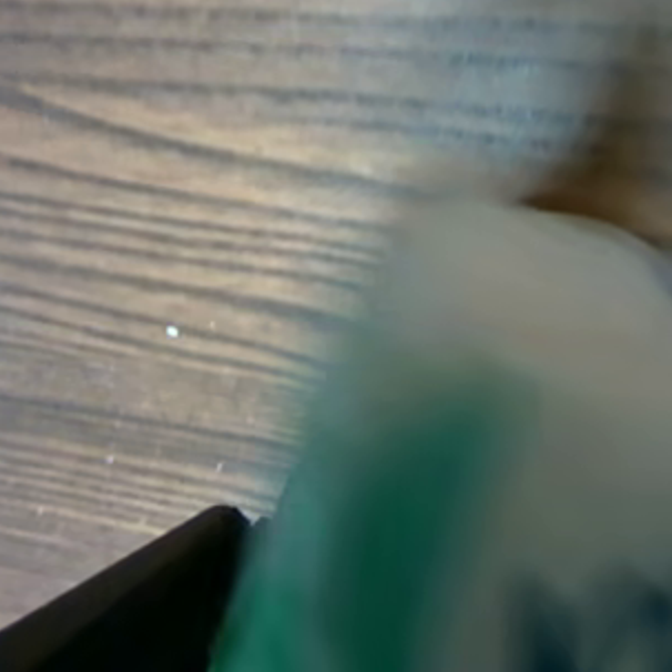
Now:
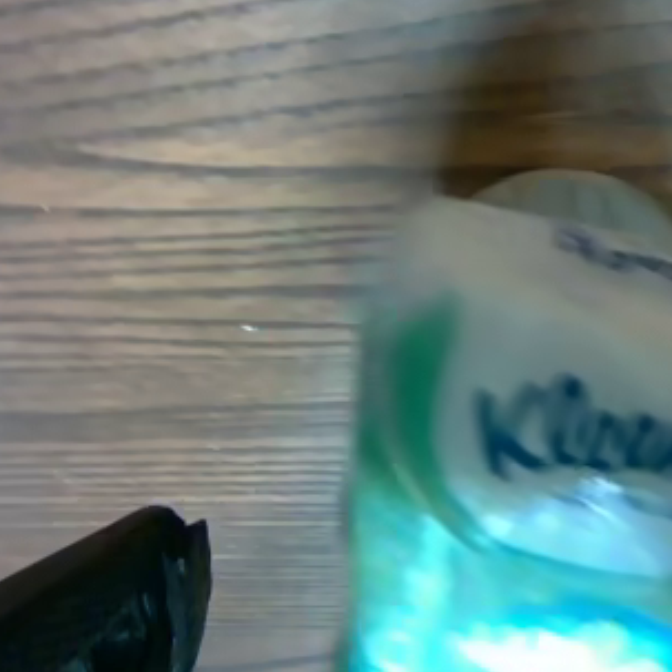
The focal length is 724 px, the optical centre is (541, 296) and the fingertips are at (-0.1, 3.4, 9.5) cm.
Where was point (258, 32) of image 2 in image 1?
out of view
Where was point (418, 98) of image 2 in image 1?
[417, 107]
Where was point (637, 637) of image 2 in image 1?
out of view
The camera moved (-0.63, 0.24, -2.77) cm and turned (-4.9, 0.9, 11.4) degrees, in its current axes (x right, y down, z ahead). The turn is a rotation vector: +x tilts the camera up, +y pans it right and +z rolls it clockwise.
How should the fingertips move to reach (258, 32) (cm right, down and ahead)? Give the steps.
Match in image 1: out of view, so can't triangulate
Depth ≈ 15.5 cm
Right of the camera = (x − centre x) × depth / focal length = (258 − 541) × 15.5 / 724 = -6.1 cm
Down from the camera = (y − centre y) × depth / focal length = (32 − 296) × 15.5 / 724 = -5.7 cm
Offset = (right, down, depth) − fingertips = (-6.1, -5.7, 15.5) − (-0.1, 3.4, 9.5) = (-6.0, -9.1, 6.0) cm
Is that point where the fingertips would close? no
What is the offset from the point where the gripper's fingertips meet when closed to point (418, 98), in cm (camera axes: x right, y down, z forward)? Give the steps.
Match in image 1: (417, 107)
Lens distortion: small
Corrected for the turn = (417, 107) rotated by (4.9, -0.9, -11.4) degrees = (360, 69)
Disparity in x = 360 − 418 = -58 px
Pixels from centre = 360 − 541 = -181 px
Depth = (focal length × move right − pixels from centre × move ahead) / disparity = (724 × (-0.63) − (-181) × (-2.77)) / (-58) = (-456.12 − 501.37) / (-58) = -957.49 / (-58) = 16.5 cm
Right of the camera = (x − centre x) × depth / focal length = (418 − 541) × 16.5 / 724 = -2.8 cm
Down from the camera = (y − centre y) × depth / focal length = (98 − 296) × 16.5 / 724 = -4.5 cm
Offset = (right, down, depth) − fingertips = (-2.8, -4.5, 16.5) − (-0.1, 3.4, 9.5) = (-2.7, -7.9, 7.0) cm
Is that point where the fingertips would close? no
